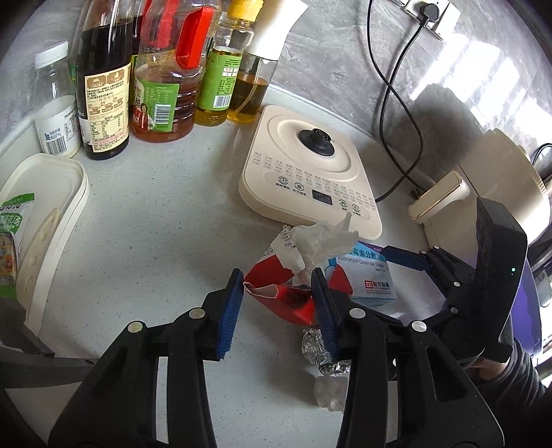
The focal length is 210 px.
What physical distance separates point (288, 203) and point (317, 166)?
8.6 centimetres

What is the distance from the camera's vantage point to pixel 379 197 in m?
0.318

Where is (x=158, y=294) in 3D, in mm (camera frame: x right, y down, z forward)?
(-84, 53, 129)

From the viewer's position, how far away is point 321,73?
281 mm

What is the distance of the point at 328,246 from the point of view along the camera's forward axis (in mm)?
142

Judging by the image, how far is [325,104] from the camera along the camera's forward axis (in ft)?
1.061

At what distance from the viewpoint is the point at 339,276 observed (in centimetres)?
16.7

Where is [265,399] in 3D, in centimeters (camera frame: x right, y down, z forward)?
(-0.7, 12.8, 11.2)

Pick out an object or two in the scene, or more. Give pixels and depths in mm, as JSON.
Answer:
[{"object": "torn red wrapper", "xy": [276, 293], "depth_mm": 114}, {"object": "crumpled white tissue", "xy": [321, 241], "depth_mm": 142}, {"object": "speckled counter", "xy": [145, 241], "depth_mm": 147}]

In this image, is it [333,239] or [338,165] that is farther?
[338,165]

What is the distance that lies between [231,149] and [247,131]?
0.056m

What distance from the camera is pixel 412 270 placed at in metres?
0.255

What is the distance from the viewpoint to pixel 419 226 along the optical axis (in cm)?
33.0

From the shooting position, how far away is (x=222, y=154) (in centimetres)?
23.7

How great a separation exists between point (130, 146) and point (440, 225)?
1.539 feet

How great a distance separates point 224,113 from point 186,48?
12.3cm

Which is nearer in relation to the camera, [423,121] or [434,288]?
[434,288]
